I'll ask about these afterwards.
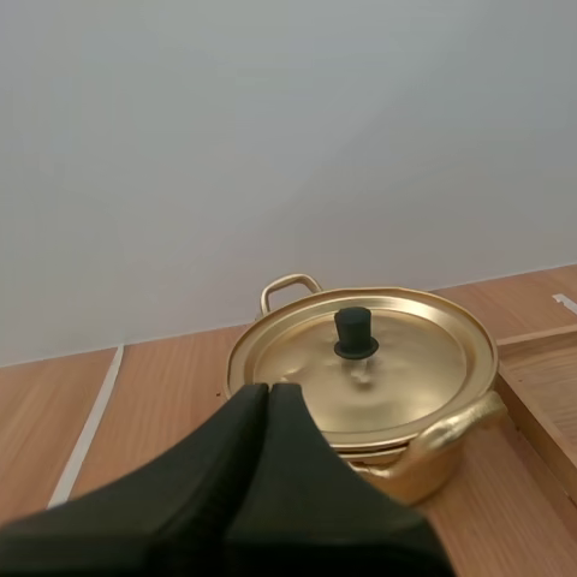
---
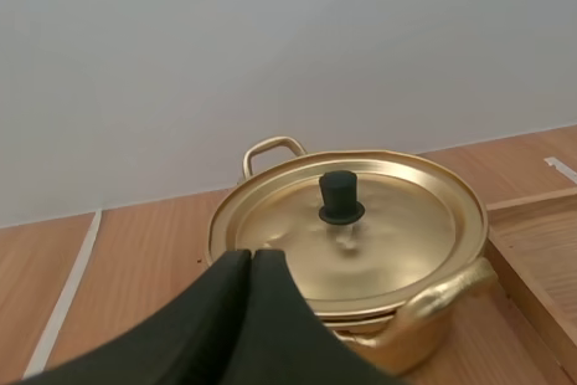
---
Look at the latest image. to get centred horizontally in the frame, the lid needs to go left.
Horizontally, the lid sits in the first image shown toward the right.
